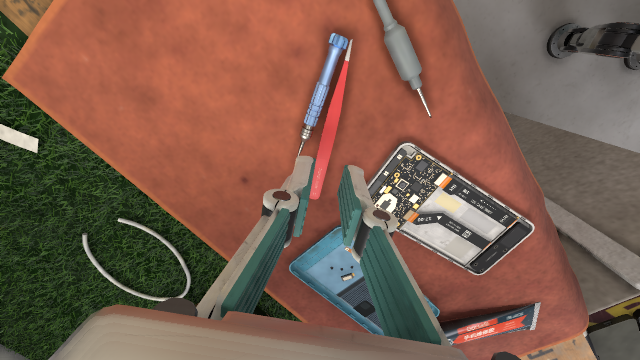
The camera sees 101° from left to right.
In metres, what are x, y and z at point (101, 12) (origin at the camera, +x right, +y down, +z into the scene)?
(-0.145, -0.111, 0.177)

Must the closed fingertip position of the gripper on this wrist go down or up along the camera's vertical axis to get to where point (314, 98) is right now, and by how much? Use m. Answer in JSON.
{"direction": "up", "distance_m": 0.063}

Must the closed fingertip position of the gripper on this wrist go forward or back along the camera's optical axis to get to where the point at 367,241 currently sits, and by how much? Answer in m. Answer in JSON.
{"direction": "back", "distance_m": 0.049}

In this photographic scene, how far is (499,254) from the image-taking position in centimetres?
25.0

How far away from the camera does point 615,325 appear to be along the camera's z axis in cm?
36.2

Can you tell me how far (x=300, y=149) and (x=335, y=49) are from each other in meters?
0.075

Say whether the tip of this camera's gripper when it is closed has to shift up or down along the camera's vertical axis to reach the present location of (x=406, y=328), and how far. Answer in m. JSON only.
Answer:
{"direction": "down", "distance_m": 0.042}

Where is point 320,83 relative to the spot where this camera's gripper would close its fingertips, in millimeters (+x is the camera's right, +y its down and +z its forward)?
(-4, -72, 13)

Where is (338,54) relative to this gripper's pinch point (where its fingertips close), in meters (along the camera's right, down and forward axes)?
(0.008, -0.089, 0.005)

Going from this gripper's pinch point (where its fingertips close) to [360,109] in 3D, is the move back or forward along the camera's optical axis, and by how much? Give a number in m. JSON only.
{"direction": "forward", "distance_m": 0.029}

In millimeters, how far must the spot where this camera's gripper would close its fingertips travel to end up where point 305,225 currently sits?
85

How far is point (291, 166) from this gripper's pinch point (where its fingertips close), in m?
0.059

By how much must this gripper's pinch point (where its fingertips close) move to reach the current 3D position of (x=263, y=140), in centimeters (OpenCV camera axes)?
(-4.9, -3.7, 4.0)

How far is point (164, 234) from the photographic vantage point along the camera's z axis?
0.854ft

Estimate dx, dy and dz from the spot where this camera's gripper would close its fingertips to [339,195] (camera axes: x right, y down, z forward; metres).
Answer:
(0.009, 0.005, 0.009)

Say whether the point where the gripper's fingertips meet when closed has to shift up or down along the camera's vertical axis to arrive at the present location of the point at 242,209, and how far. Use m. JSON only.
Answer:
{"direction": "down", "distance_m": 0.021}

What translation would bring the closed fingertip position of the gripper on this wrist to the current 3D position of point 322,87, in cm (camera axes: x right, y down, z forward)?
(-0.3, -7.0, 1.3)

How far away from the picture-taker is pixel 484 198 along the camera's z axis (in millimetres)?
226
